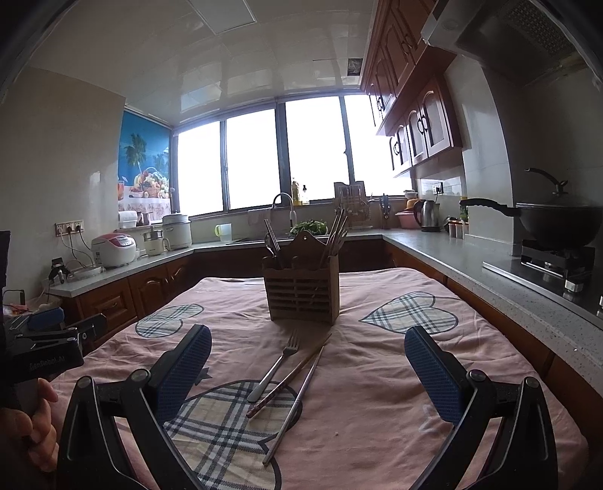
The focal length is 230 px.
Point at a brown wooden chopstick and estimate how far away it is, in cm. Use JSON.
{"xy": [292, 375], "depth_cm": 29.6}
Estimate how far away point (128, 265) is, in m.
1.163
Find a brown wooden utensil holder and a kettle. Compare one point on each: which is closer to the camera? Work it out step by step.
Brown wooden utensil holder: pixel (298, 293), depth ~ 46.4 cm
Kettle: pixel (426, 211), depth ~ 146.9 cm
Compare the depths: 46.4 < 146.9
Closer to the camera: brown wooden utensil holder
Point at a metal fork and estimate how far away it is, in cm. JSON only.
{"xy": [292, 348], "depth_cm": 37.3}
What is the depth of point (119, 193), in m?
1.508
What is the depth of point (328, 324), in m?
0.454
